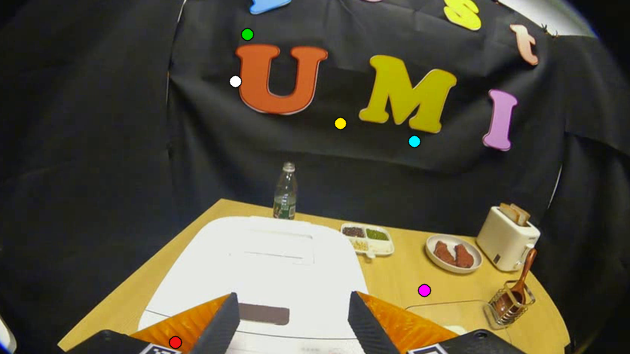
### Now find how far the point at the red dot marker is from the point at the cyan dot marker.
0.913 m

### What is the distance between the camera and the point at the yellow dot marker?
0.814 m

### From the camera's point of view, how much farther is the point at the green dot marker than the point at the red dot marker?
0.619 m

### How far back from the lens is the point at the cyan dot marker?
0.837 m

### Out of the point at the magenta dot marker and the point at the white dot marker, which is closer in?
the point at the magenta dot marker

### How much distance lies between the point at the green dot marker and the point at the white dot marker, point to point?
0.212 m

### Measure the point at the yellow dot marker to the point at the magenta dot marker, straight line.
0.637 m

